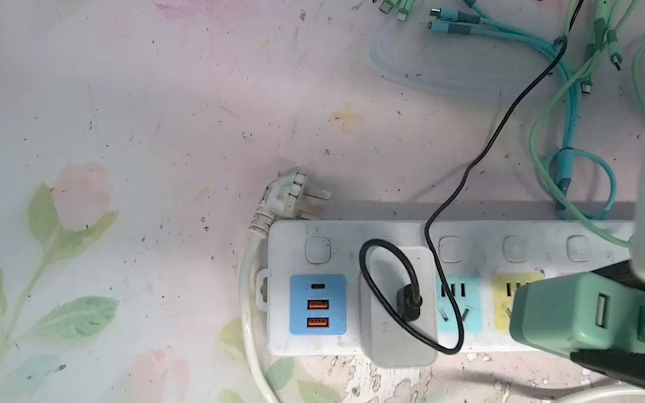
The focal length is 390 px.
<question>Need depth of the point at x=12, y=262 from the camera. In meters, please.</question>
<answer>0.282</answer>
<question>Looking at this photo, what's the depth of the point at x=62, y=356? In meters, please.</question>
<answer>0.264</answer>
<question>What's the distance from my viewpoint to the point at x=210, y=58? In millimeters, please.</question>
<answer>316</answer>
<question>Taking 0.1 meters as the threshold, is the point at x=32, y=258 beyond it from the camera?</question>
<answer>yes</answer>
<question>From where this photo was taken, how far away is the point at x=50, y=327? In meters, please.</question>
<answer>0.269</answer>
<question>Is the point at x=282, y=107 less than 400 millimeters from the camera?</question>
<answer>yes</answer>
